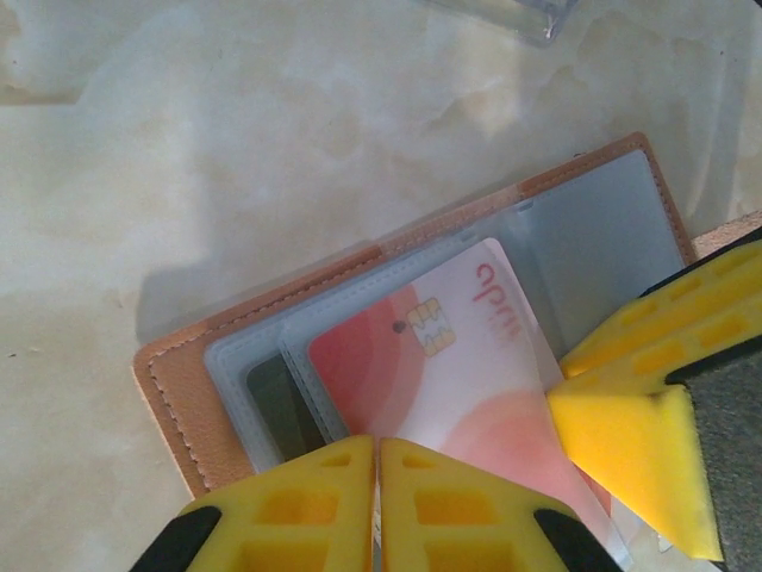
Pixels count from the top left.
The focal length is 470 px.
Input: Tell me the gap between the fingertips and the card holder seen at (x=538, y=231). Give it in metres. Just the number.
Output: 0.074
